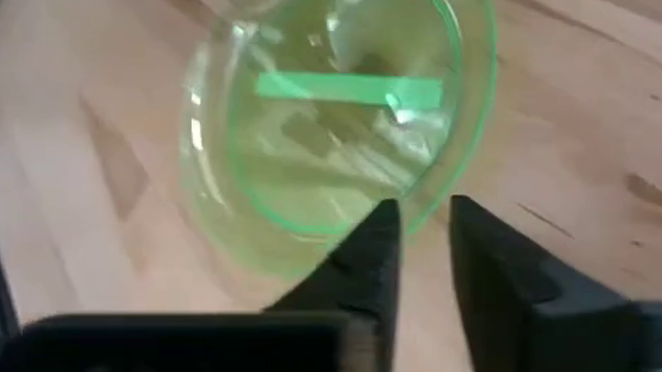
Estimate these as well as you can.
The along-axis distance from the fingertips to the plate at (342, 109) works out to 9 cm.
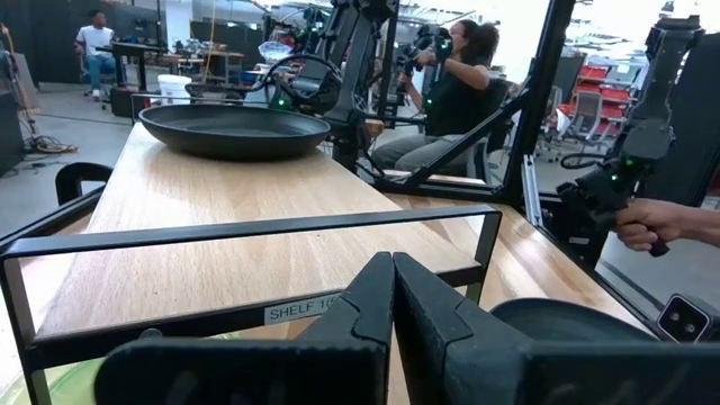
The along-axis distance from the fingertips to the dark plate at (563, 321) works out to 23 cm.
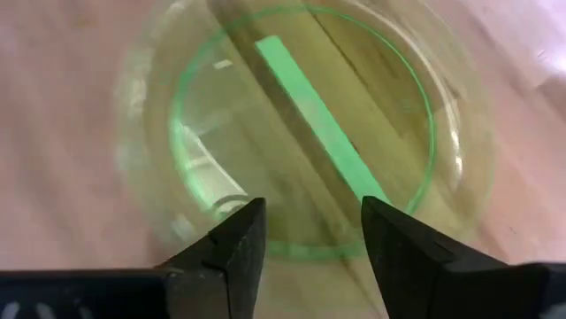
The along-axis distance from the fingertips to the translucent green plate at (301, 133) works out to 3 cm.
